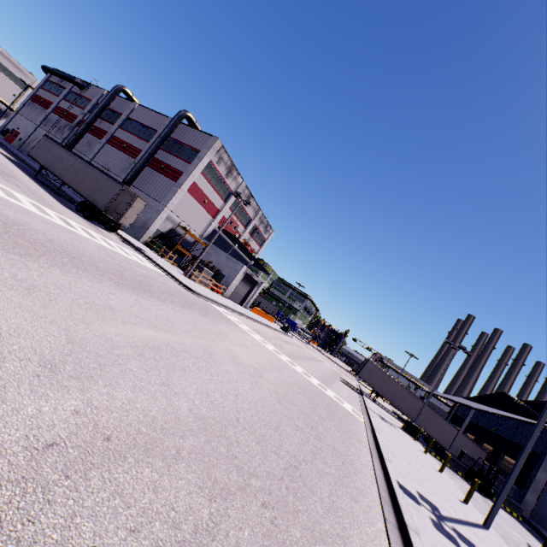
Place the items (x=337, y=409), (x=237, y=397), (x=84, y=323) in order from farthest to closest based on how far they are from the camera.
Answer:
(x=337, y=409)
(x=237, y=397)
(x=84, y=323)

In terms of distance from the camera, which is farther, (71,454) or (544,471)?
(544,471)

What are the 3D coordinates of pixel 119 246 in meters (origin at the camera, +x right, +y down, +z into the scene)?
(-11.07, -1.93, 19.62)

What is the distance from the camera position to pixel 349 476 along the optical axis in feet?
24.9

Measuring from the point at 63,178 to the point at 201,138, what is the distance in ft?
49.5

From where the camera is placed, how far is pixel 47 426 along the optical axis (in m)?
3.16

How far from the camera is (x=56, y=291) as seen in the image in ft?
21.6

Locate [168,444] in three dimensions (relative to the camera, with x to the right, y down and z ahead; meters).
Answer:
(-1.60, 2.61, 4.17)

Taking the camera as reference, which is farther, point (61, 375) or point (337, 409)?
point (337, 409)

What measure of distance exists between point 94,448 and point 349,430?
12.2 meters

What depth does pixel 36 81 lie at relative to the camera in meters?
64.5

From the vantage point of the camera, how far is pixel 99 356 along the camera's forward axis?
203 inches

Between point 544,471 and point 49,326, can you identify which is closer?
point 49,326

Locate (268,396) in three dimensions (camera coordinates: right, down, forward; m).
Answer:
(-0.17, 4.34, 9.67)

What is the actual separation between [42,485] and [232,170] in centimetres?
3751

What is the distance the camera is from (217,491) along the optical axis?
3.93 m

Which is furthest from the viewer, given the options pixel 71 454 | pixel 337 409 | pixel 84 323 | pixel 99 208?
pixel 99 208

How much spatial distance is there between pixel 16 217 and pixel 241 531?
12335 mm

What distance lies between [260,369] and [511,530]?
17.0 m

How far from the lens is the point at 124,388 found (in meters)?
4.76

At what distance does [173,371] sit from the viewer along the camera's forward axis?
663 cm

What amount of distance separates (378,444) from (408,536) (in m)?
7.56

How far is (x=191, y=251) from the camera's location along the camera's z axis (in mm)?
37156
